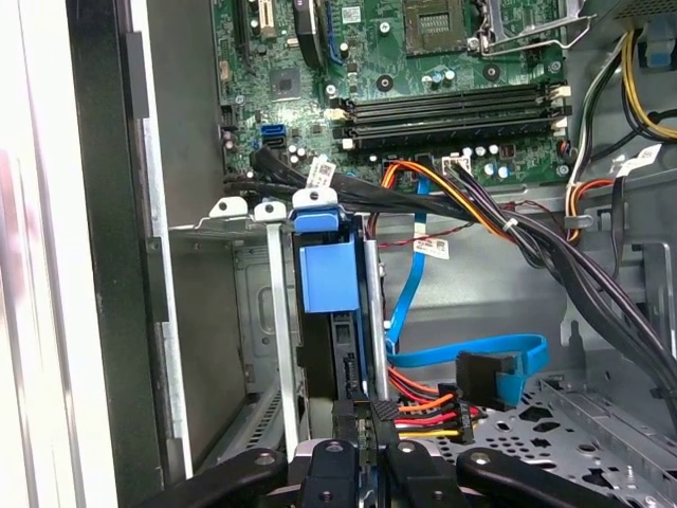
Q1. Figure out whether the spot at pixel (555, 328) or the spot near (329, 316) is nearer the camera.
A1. the spot near (329, 316)

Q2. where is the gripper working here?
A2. It's inside an open metal computer case with cables and a circuit board.

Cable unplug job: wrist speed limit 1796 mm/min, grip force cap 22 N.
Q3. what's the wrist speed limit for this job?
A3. The wrist speed limit is 1796 mm/min.

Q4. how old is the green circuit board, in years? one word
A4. Unknown

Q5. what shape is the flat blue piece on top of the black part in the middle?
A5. roughly rectangular

